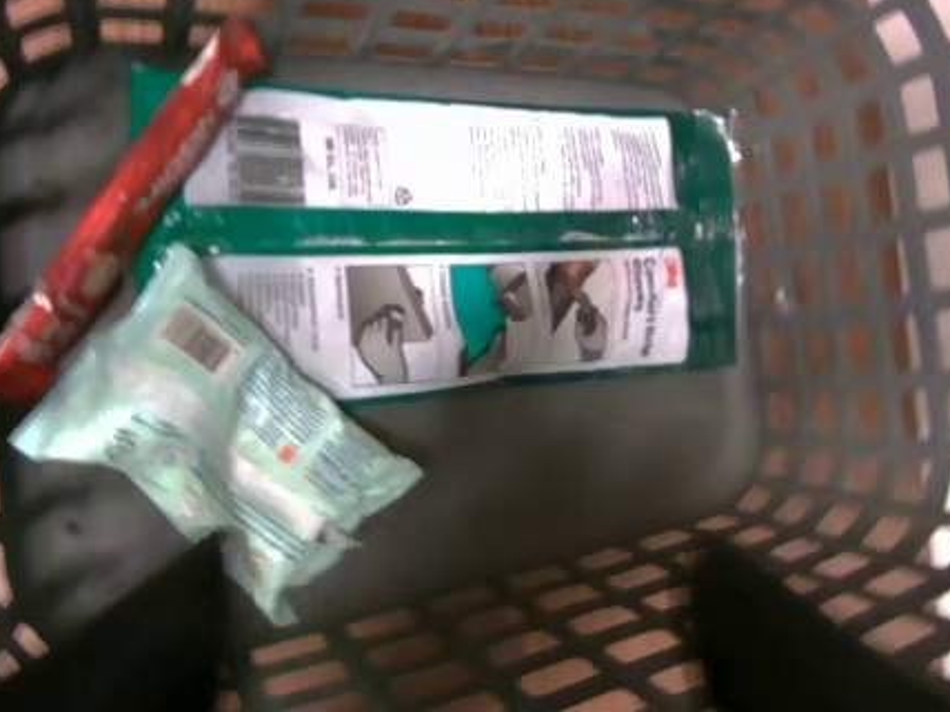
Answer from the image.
Along the horizontal axis, is the end effector left of the package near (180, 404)? -> Nope
Which direction, right or left, would a robot push the package to get it to the green pack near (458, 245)? -> right
fingertips to the right of the barcode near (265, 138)? -> Yep
Starting from the package, which way in the image do you go to reach the barcode: up or down? -> up
Which direction on screen, down or up, brings the green pack to the package? -> down
